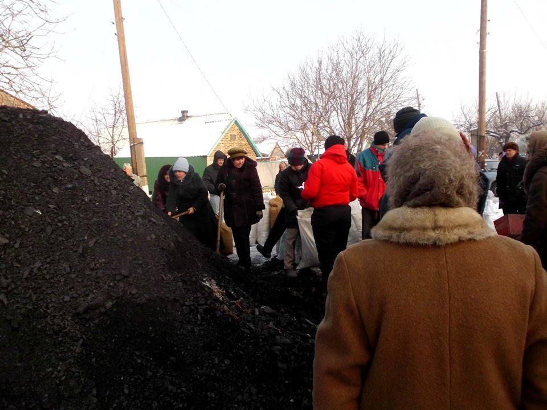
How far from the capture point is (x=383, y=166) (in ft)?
10.9

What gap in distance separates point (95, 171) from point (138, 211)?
2.04 feet

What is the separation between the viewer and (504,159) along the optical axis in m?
6.67

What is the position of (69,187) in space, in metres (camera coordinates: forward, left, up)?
(3.74, 1.85, 0.16)

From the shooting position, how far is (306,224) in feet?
19.5

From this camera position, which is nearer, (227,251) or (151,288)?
(151,288)

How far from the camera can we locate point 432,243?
120cm

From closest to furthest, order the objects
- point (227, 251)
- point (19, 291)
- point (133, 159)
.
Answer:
1. point (19, 291)
2. point (227, 251)
3. point (133, 159)

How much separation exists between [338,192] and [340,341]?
3538 mm

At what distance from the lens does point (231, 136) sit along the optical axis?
89.0 feet

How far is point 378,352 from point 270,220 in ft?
21.1

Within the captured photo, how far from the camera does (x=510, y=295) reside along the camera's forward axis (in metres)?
1.18

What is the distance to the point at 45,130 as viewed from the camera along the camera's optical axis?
411 cm

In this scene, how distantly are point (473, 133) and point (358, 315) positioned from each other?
1081 centimetres

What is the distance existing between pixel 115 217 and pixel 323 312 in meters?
2.43

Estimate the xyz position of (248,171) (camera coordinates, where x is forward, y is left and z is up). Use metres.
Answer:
(6.04, 0.36, 0.50)

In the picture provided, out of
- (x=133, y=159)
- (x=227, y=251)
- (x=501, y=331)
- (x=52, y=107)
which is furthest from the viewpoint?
(x=133, y=159)

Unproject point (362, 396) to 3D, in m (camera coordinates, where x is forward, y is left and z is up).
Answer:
(1.32, -0.28, -0.61)

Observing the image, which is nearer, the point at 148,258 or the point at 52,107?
the point at 148,258

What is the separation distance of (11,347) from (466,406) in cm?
275

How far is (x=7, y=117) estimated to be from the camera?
13.1ft

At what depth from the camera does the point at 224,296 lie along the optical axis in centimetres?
380

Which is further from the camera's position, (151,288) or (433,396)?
(151,288)
